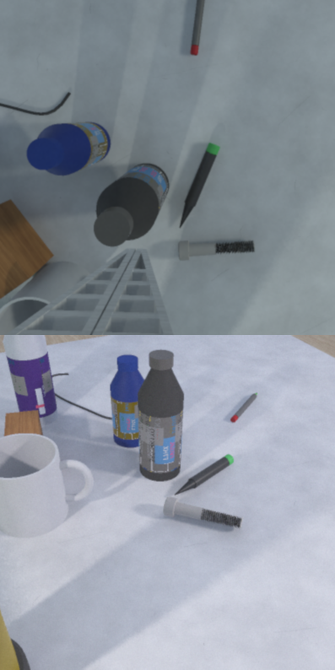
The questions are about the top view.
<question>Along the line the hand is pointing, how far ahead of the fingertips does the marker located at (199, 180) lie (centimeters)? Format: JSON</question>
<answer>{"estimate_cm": 26.2}</answer>
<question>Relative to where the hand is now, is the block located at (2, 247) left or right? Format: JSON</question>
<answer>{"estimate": "left"}</answer>
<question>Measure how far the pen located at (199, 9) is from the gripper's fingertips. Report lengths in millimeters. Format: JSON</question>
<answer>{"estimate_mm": 337}</answer>
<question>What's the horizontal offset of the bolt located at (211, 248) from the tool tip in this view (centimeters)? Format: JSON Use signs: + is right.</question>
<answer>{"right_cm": 4.3}</answer>
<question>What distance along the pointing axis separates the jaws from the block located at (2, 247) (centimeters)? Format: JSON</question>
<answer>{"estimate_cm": 21.2}</answer>
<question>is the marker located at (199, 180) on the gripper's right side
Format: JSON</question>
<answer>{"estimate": true}</answer>
